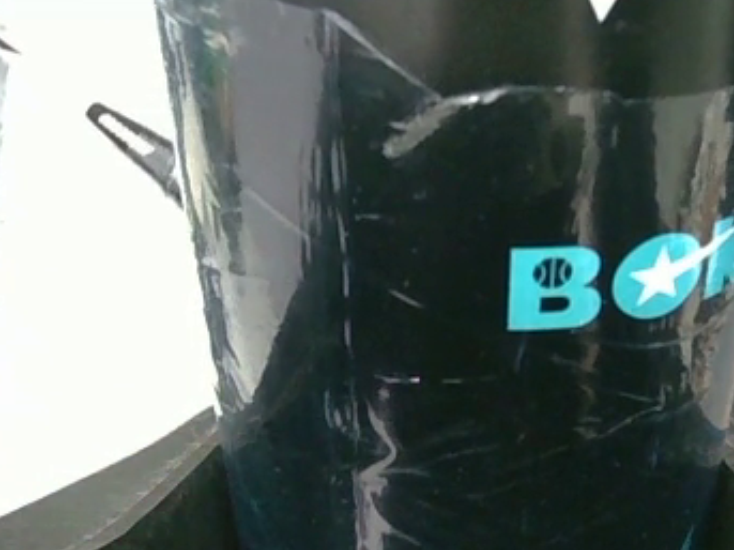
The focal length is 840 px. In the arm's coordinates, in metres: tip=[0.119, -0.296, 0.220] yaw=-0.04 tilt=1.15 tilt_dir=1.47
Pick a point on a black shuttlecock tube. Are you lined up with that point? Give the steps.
Black shuttlecock tube: pixel (486, 24)
Where the gripper would land if lowered vertically: (469, 402)
Offset right in the picture ≈ -0.011 m (measured parallel to the ground, though from here the point appears right of the landing spot)
Offset up in the picture ≈ 0.011 m
Picture right, in the arm's axes = (cos(yaw), sin(yaw)) = (cos(-0.04), sin(-0.04)) = (0.999, -0.040)
Picture up, in the arm's axes = (-sin(yaw), cos(yaw)) = (0.040, 0.999)
Move = offset right · picture right + offset up · picture up = -0.011 · (0.999, -0.040) + 0.011 · (0.040, 0.999) = (-0.011, 0.011) m
Target = tip + move = (0.119, -0.296) + (-0.011, 0.011) = (0.108, -0.285) m
Distance to move = √((-0.011)² + 0.011²) = 0.016 m
Lined up (within 0.02 m)? 0.016 < 0.02, so yes
